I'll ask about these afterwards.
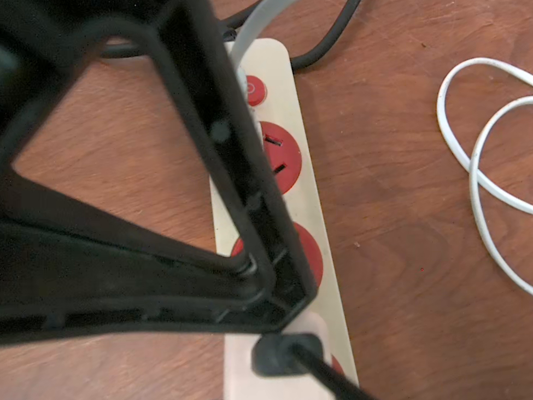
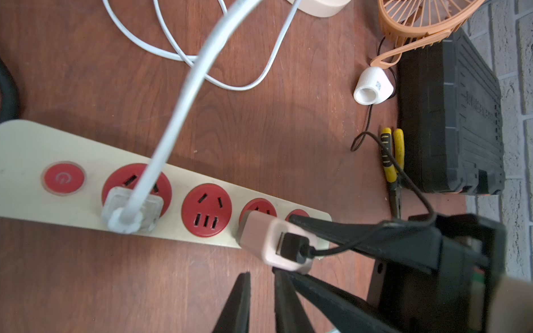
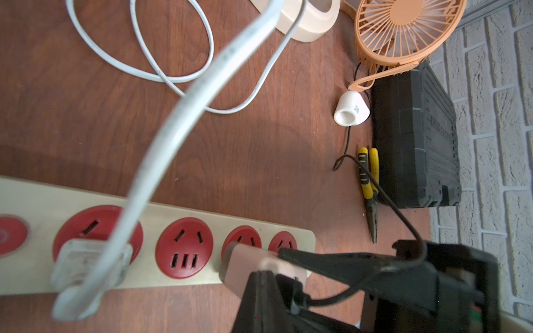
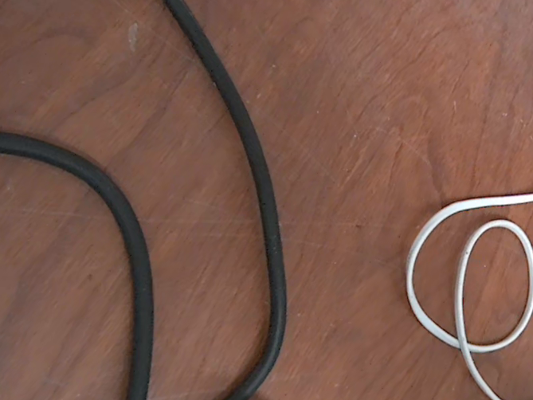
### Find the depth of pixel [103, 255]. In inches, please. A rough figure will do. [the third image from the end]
About 5 in.

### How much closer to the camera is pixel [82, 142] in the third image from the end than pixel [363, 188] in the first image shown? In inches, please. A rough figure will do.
3 in.

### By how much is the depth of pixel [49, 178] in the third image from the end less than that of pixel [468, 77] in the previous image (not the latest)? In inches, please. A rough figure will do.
18 in.

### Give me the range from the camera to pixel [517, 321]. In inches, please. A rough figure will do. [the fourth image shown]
About 11 in.

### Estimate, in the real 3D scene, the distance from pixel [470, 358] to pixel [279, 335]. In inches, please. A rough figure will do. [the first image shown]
About 4 in.

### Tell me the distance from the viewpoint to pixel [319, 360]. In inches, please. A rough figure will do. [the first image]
About 3 in.

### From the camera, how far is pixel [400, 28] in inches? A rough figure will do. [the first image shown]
About 9 in.

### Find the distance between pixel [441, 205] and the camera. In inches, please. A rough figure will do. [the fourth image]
About 11 in.

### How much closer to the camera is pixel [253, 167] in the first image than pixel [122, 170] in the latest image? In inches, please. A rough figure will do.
7 in.

